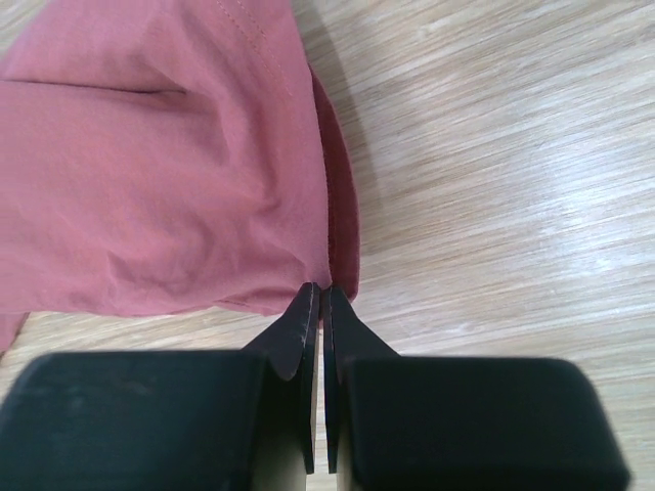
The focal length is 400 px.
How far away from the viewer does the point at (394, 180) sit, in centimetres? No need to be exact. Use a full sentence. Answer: Measured from the camera, the point at (394, 180) is 19 cm away.
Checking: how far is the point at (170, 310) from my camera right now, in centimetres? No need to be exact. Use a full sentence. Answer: The estimated depth of the point at (170, 310) from the camera is 22 cm.
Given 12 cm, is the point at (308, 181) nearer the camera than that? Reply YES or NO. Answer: NO.
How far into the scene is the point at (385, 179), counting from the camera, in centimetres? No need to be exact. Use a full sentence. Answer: In this image, the depth of the point at (385, 179) is roughly 19 cm.
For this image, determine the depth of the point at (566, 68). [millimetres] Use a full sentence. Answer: Relative to the camera, the point at (566, 68) sits at a depth of 158 mm.
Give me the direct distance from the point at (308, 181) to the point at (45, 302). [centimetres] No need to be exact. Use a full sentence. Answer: The segment joining the point at (308, 181) and the point at (45, 302) has a length of 20 cm.
